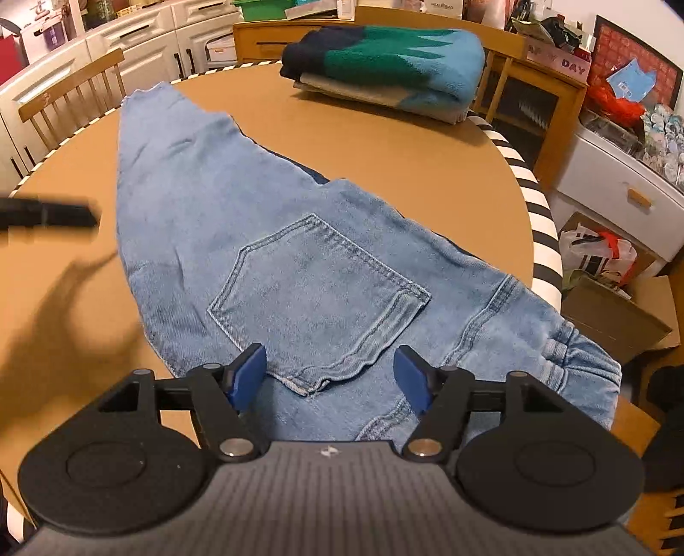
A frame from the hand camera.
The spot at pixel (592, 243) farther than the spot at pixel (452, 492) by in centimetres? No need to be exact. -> 67 cm
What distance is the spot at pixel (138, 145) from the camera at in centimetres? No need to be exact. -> 36 cm
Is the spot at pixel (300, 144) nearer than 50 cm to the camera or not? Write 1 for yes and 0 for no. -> 1
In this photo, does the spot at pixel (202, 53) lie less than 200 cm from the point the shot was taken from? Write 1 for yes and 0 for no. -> 1
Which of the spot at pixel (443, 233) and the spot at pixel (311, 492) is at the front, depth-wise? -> the spot at pixel (311, 492)
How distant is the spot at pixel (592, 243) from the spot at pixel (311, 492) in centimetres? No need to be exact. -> 105 cm
